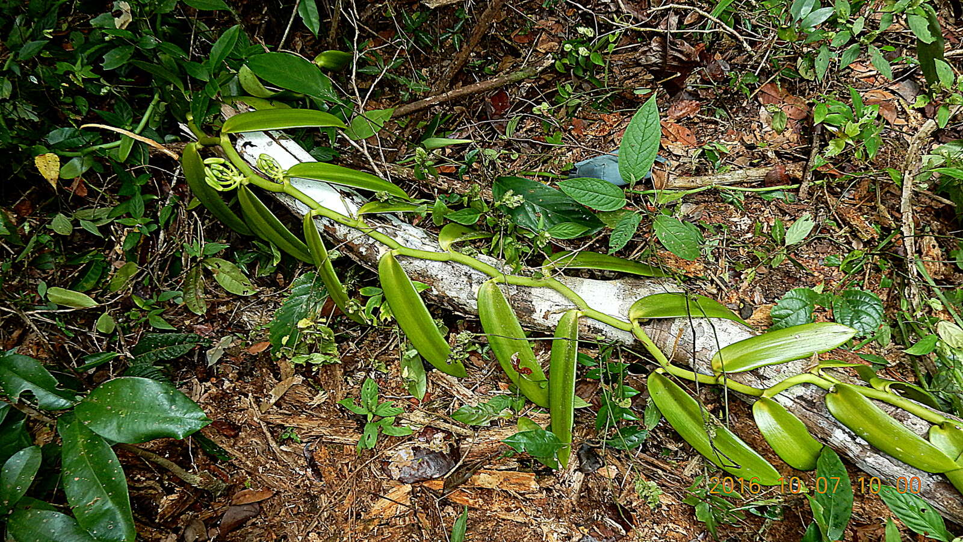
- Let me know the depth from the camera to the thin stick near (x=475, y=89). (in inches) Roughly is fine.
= 35
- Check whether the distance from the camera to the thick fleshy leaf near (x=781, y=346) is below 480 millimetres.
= No.
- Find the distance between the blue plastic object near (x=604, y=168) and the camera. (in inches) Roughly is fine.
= 32
